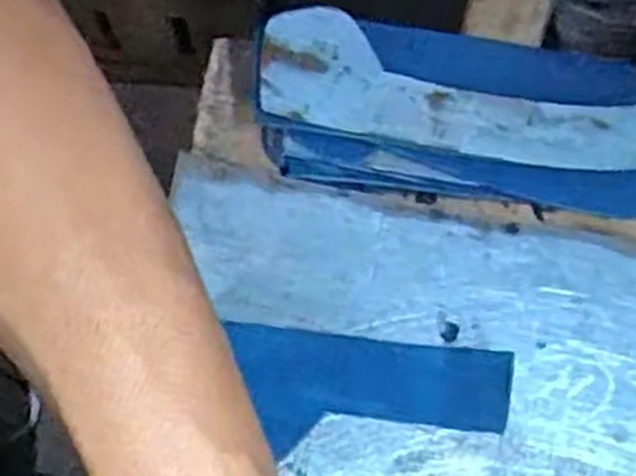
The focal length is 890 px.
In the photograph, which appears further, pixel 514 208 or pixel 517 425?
pixel 514 208

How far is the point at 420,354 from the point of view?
0.392m

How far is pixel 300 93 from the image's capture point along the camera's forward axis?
16.14 inches

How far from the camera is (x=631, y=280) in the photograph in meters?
0.408

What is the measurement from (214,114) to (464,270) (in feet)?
0.470

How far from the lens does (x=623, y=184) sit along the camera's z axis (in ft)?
1.359

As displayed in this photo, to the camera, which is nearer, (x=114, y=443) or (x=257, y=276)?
(x=114, y=443)

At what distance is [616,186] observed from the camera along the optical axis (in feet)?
1.359

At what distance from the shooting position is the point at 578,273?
1.337ft

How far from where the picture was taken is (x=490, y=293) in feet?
1.325

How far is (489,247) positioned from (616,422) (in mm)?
94

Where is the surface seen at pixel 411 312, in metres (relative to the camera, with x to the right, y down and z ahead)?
(0.042, 0.033, 0.400)

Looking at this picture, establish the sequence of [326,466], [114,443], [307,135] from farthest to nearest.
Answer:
[307,135]
[326,466]
[114,443]

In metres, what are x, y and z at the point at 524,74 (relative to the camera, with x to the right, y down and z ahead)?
(0.099, -0.078, 0.437)

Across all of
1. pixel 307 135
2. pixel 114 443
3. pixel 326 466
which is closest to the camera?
pixel 114 443

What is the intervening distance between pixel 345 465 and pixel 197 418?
15.1 centimetres

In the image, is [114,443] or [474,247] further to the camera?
[474,247]

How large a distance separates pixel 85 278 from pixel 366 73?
22.1 centimetres

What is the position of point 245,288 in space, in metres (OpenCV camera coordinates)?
(-0.033, 0.023, 0.399)

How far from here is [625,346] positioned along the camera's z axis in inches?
15.65

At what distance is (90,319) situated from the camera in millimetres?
226

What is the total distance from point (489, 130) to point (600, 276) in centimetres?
8.3

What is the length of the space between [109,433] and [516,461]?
0.683ft
